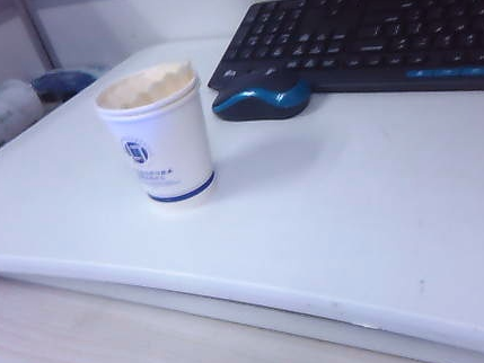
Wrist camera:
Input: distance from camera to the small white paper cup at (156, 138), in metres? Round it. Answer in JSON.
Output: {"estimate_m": 0.35}
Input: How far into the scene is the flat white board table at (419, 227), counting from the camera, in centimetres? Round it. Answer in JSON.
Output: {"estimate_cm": 32}
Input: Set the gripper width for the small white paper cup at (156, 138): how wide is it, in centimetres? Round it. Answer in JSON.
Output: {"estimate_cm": 6}
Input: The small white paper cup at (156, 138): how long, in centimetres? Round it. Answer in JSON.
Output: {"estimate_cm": 10}
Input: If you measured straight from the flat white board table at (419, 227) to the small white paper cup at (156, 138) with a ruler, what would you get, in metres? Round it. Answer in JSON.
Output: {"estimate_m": 0.18}
